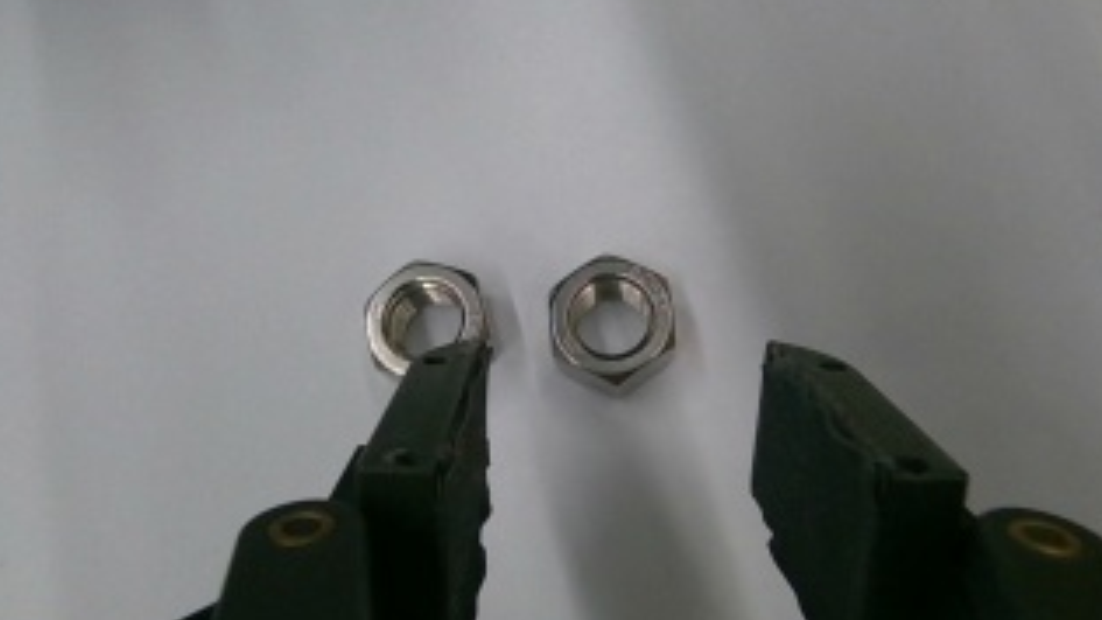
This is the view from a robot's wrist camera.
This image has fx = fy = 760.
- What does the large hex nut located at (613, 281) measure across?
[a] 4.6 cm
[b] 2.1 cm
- [b]
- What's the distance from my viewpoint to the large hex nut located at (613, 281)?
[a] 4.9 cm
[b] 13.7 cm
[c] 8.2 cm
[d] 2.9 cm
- [b]
